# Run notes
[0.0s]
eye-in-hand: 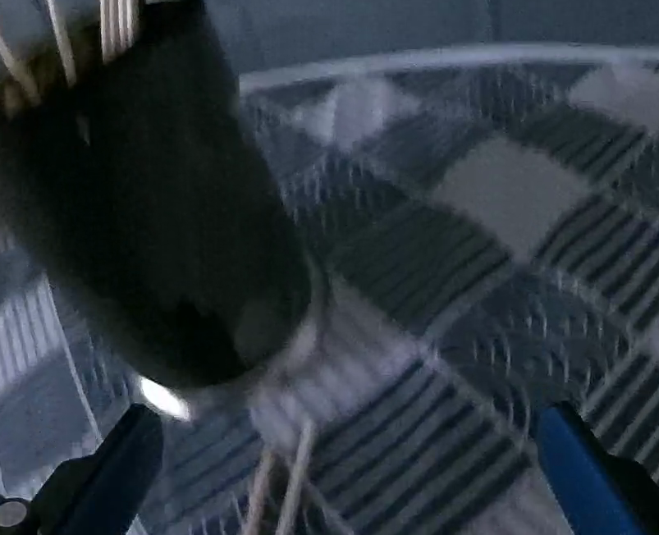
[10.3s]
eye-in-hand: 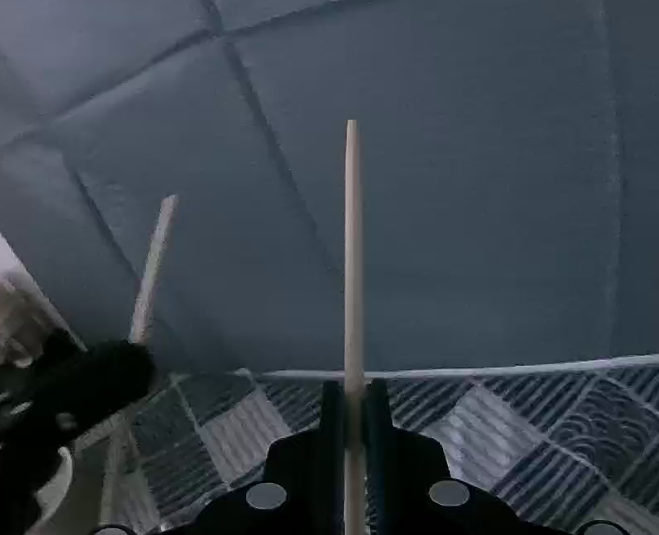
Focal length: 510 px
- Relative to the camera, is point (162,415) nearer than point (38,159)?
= No
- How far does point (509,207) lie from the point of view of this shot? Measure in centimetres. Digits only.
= 30.0
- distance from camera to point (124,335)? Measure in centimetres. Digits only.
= 53.4
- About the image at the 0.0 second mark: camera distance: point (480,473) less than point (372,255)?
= Yes
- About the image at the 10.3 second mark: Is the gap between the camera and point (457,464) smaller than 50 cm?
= Yes
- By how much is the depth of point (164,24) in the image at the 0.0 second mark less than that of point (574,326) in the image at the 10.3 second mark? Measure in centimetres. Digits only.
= 22.5
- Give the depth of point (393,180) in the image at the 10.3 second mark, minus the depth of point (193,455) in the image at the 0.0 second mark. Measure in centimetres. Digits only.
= 9.7
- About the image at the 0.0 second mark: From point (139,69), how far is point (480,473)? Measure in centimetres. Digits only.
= 18.3
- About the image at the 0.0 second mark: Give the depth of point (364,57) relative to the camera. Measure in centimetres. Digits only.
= 40.2
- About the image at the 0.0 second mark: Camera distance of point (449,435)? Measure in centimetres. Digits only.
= 19.3
